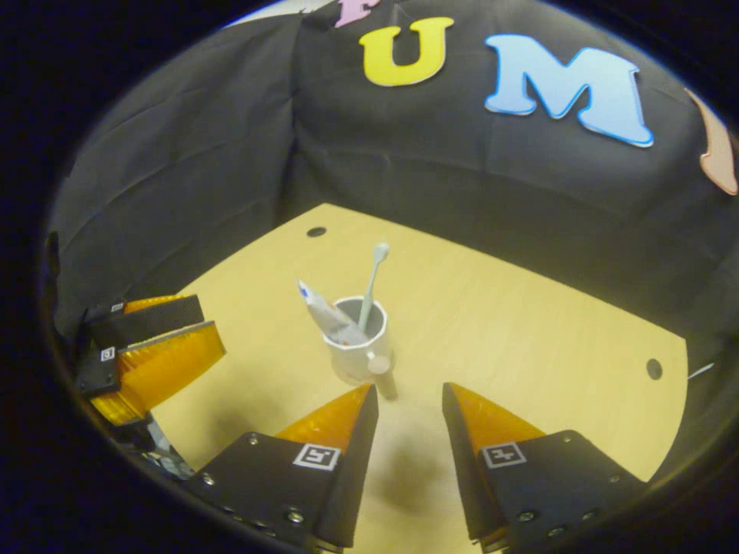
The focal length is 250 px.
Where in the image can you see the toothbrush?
[372,281]

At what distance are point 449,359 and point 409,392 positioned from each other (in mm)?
77

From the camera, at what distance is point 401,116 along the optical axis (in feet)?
1.850

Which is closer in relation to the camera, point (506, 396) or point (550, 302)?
point (506, 396)

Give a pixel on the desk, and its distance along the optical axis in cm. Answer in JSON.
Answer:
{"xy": [534, 331], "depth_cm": 33.3}

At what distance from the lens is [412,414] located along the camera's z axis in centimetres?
26.1

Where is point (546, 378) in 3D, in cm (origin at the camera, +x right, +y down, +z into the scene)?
(24.3, 15.6, 26.3)

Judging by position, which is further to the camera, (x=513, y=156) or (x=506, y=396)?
(x=513, y=156)

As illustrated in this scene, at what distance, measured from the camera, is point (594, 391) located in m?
0.218

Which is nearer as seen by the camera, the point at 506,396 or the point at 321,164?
the point at 506,396

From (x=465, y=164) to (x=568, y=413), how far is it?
58.6 cm

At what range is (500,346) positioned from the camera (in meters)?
0.323

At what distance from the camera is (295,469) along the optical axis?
55 mm

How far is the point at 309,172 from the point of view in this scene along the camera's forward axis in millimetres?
981

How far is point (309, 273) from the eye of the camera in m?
0.499

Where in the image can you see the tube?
(322,312)

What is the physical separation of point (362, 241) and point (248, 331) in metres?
0.330

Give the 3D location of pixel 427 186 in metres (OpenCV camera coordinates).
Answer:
(0.146, -0.277, 0.627)

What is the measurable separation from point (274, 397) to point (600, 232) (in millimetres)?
634

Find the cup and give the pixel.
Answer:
[357, 350]

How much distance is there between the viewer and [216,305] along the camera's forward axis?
0.449 metres
